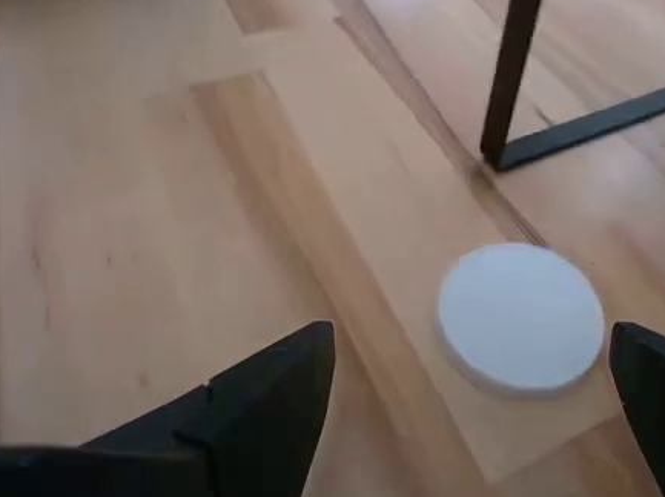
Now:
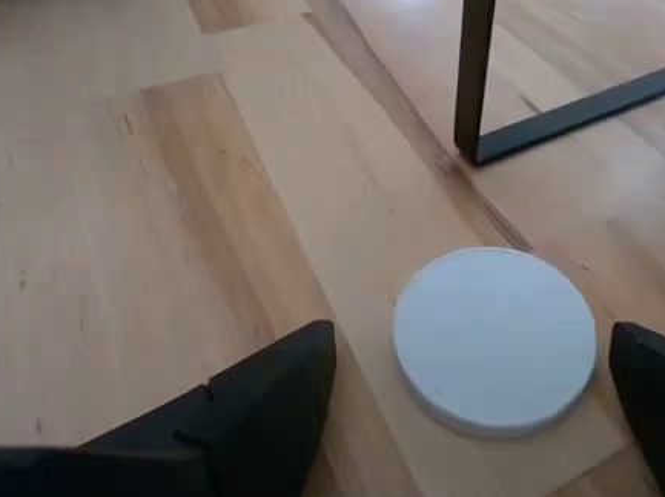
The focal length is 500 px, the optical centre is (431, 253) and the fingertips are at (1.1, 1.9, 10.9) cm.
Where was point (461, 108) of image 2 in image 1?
[491, 118]
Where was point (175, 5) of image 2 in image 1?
[215, 7]
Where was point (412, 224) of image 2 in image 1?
[446, 220]
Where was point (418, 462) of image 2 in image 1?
[462, 417]
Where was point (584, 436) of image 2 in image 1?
[593, 397]
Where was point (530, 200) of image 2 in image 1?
[545, 203]
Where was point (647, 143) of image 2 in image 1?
[644, 157]
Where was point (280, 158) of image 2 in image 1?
[325, 155]
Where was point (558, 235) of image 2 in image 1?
[569, 235]
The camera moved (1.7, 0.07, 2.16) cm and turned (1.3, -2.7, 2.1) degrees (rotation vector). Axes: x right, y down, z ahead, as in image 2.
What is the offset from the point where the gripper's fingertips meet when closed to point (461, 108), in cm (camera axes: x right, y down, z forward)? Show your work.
In image 1: (491, 118)
Lens distortion: small
Corrected for the turn = (491, 118) rotated by (-1.3, 2.7, -2.1) degrees = (510, 127)
Disparity in x = 510 − 461 = 49 px
Pixels from centre = 510 − 431 = 79 px
Depth = (focal length × move right − pixels from centre × move ahead) / disparity = (500 × 1.7 − 79 × 2.16) / 49 = (850 − 170.64) / 49 = 679.36 / 49 = 13.9 cm
Right of the camera = (x − centre x) × depth / focal length = (461 − 431) × 13.9 / 500 = 0.8 cm
Down from the camera = (y − centre y) × depth / focal length = (108 − 253) × 13.9 / 500 = -4.0 cm
Offset = (right, down, depth) − fingertips = (0.8, -4.0, 13.9) − (1.1, 1.9, 10.9) = (-0.3, -5.9, 3.0) cm
If I closed now, would that point be between the fingertips? no
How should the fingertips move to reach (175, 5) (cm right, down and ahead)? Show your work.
In image 1: (215, 7)
Lens distortion: small
Corrected for the turn = (215, 7) rotated by (-1.3, 2.7, -2.1) degrees = (236, 33)
Disparity in x = 236 − 175 = 61 px
Pixels from centre = 236 − 431 = -195 px
Depth = (focal length × move right − pixels from centre × move ahead) / disparity = (500 × 1.7 − (-195) × 2.16) / 61 = (850 − (-421.2)) / 61 = 1271.2 / 61 = 20.8 cm
Right of the camera ≈ -10.8 cm
Down from the camera ≈ -10.5 cm
Offset = (right, down, depth) − fingertips = (-10.8, -10.5, 20.8) − (1.1, 1.9, 10.9) = (-11.9, -12.4, 9.9) cm
If I closed now, would that point be between the fingertips? no
